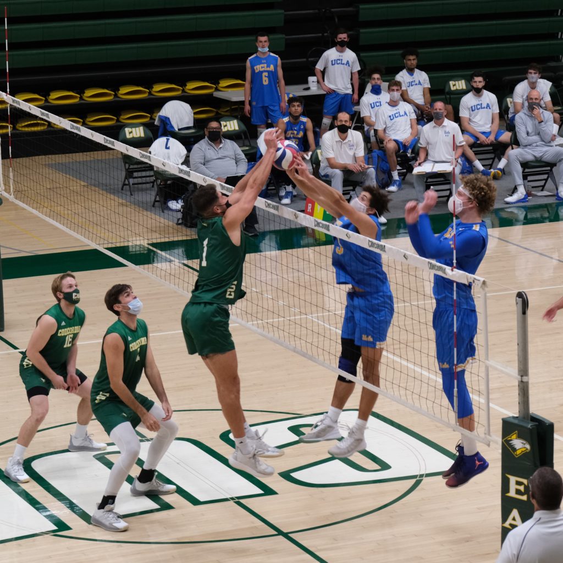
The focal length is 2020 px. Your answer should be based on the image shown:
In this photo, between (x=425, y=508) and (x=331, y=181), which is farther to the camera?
(x=331, y=181)

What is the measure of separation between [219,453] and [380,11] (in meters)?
27.4

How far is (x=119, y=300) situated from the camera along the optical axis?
1562 cm

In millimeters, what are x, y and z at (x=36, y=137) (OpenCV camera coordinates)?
(-4877, -2867, 40054)

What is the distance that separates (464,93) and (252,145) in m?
4.69

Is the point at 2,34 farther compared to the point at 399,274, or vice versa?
the point at 2,34

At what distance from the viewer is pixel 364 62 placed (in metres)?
42.7

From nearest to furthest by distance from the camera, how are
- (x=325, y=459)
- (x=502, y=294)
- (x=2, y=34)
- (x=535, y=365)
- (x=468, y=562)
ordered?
(x=468, y=562) → (x=325, y=459) → (x=535, y=365) → (x=502, y=294) → (x=2, y=34)

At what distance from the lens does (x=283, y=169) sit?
50.0 ft

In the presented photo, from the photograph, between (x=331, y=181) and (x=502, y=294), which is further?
(x=331, y=181)

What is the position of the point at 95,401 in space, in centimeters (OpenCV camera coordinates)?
(-145, 93, 1575)

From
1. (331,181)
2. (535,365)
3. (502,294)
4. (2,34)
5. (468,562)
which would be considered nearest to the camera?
(468,562)

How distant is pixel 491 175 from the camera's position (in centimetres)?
3491

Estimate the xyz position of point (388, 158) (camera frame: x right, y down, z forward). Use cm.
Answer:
(190, -219, 3585)

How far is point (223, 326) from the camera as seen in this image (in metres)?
15.0

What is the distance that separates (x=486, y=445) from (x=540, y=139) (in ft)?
64.9

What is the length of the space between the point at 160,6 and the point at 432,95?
291 inches

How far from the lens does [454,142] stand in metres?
12.9

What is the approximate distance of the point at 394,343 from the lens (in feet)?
74.6

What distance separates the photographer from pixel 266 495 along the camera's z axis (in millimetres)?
16424

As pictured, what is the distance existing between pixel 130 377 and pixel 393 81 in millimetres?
21039

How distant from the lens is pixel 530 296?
25350 millimetres

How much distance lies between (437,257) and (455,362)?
30.2 inches
